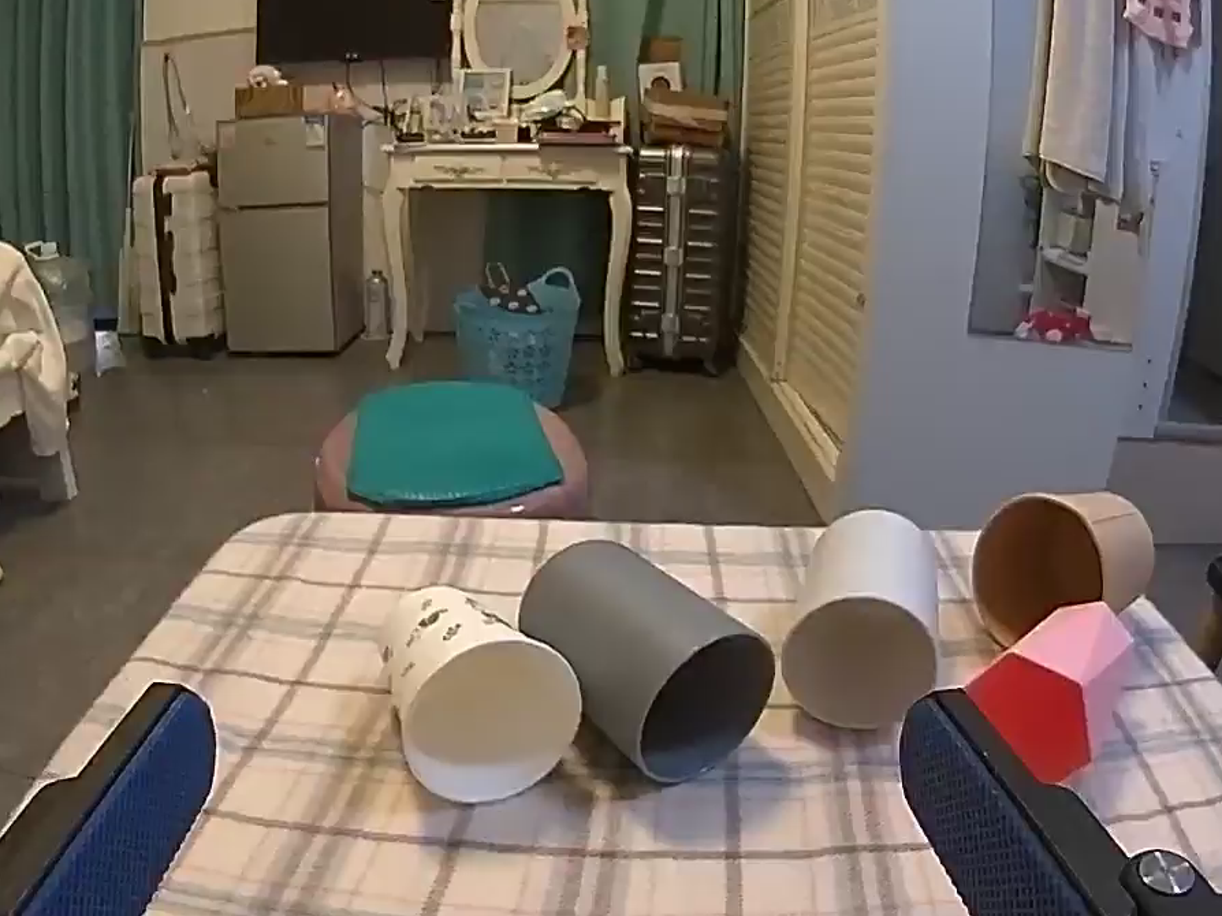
**Say someone nudges the brown cup @ (1051, 553) straight toward the middle of the picture. Would it slide left or right?**
Left.

**After a quarter turn to the left, which edge would the brown cup @ (1051, 553) be closer to, the bottom or top?**
Top.

